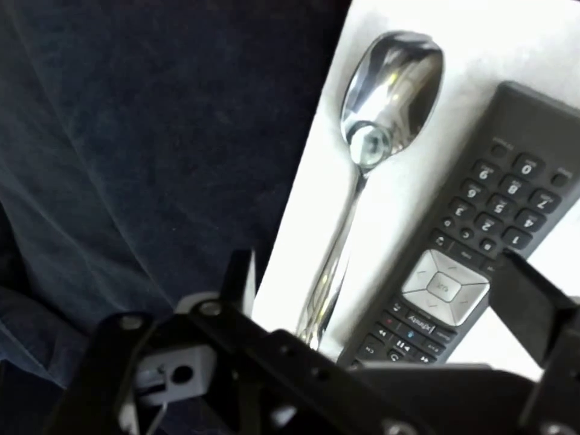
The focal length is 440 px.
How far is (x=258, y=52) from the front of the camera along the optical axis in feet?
0.691

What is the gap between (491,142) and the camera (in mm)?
195

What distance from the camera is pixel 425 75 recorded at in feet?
0.598

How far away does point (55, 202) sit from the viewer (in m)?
0.292

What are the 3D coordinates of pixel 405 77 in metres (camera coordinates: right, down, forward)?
(0.047, -0.058, 0.183)

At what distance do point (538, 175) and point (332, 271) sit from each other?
113 mm

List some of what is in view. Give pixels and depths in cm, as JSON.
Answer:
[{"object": "dark remote", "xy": [493, 206], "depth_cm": 20.1}, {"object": "silver spoon", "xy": [396, 79], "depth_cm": 18.3}]

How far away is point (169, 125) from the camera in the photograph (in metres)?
0.230

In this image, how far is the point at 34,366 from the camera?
0.346 m

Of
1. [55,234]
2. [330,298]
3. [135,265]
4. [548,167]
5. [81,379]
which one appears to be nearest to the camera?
[81,379]

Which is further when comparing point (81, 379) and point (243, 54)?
point (243, 54)

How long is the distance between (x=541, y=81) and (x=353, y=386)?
17.0 centimetres

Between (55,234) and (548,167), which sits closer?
(548,167)

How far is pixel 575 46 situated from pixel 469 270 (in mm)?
106

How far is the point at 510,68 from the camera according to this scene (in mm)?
191

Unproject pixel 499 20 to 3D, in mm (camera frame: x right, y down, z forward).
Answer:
(87, -81, 184)

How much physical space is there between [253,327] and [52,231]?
26.8cm

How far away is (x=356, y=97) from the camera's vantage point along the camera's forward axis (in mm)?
194
